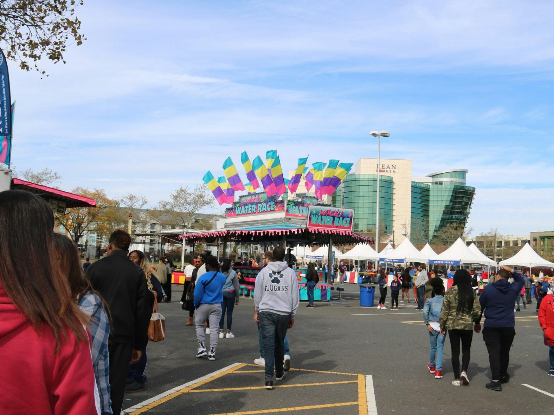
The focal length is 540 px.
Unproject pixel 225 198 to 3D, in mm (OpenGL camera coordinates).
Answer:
(-2513, 447, -26043)

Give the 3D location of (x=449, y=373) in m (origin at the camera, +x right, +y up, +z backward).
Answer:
(2.77, -2.67, -8.65)

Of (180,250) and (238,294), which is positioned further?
(180,250)

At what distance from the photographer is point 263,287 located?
7.44 m

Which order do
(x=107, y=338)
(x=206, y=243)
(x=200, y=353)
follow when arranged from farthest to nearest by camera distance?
(x=206, y=243) > (x=200, y=353) > (x=107, y=338)

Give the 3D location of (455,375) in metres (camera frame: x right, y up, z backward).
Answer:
(2.63, -2.48, -7.97)

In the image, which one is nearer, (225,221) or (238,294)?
(238,294)

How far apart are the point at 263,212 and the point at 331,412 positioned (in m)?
19.1

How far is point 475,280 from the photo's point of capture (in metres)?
29.4

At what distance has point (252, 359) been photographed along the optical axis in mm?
9135

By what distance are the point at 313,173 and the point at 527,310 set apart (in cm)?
1083

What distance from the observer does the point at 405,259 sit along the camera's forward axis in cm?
3453

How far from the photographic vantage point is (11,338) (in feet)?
5.32

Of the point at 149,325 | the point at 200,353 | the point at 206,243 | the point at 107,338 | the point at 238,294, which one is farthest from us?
the point at 206,243

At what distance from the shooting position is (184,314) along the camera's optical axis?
50.2 ft

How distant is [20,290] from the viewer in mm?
1668

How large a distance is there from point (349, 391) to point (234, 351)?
314cm

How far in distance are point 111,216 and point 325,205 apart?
3970cm

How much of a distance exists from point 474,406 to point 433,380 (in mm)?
1292

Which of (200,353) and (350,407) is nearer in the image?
(350,407)

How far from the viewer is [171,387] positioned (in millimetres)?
7038

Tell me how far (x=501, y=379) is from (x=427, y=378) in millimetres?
1036

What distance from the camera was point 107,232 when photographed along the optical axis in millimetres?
59994
